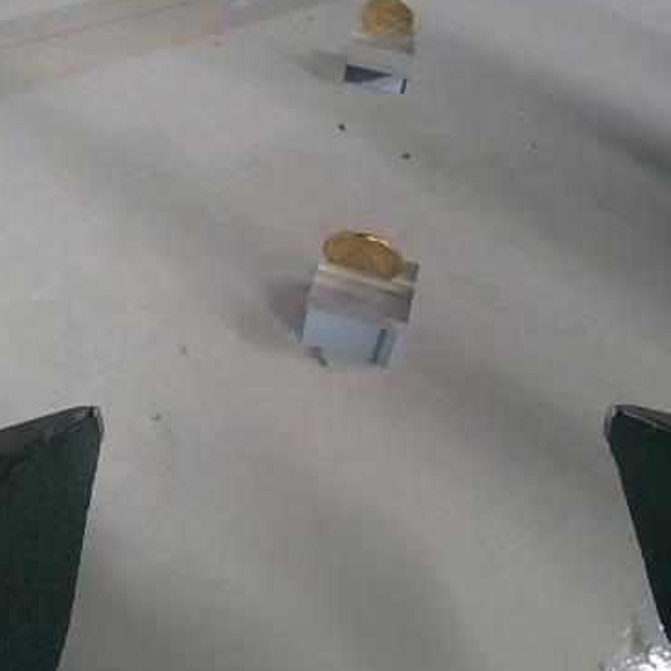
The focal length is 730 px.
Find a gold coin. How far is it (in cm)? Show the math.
Pixel: (359, 250)
Endpoints: (325, 241), (401, 264)
Size in pixels = sqrt((401 - 325)^2 + (264 - 241)^2) = 79 px
True size: about 2.3 cm
Depth = focal length * true size / size in pixels = 730 * 2.3 / 79 = 21.3 cm
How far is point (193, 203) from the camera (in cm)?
25.0
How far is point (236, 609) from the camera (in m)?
0.151
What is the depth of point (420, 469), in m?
0.186
